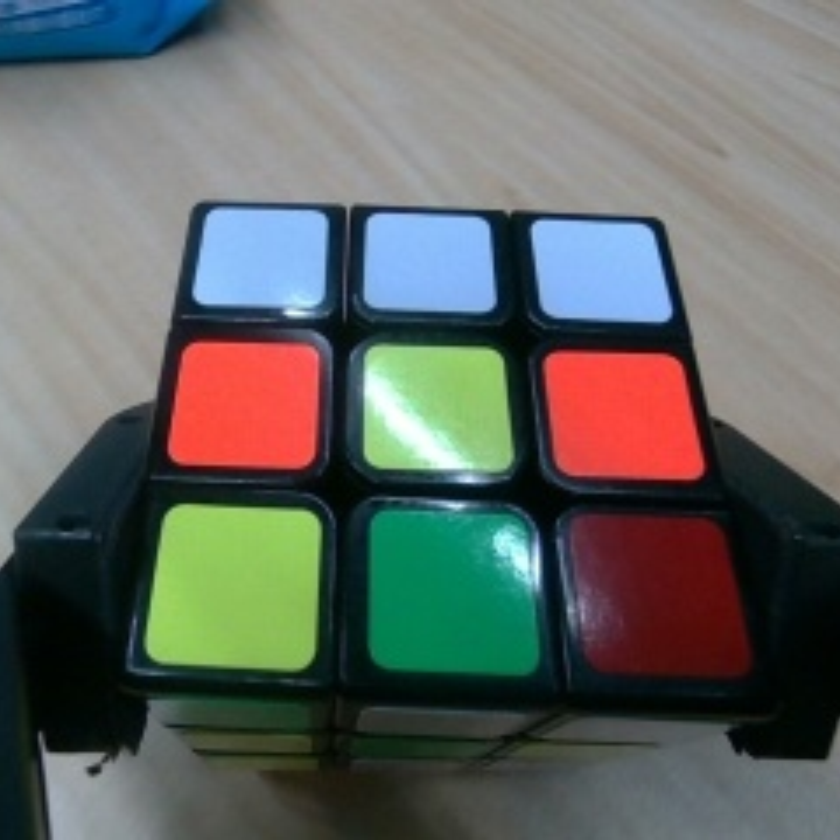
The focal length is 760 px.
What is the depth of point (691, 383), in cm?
7.9
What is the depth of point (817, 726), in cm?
7.3
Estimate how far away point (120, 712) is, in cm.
7.5
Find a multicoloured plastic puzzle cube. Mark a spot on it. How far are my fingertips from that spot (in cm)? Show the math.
Where the fingertips would meet: at (390, 478), depth ≈ 11.2 cm
Multicoloured plastic puzzle cube: at (439, 593), depth ≈ 6.9 cm
Ahead = object depth - fingertip depth = 6.9 - 11.2 = -4.3 cm
Right of the fingertips ≈ 0.1 cm
Down from the fingertips ≈ 0.7 cm
Distance = √(ahead² + right² + down²) = √((-4.3)² + 0.1² + 0.7²) = 4.4 cm
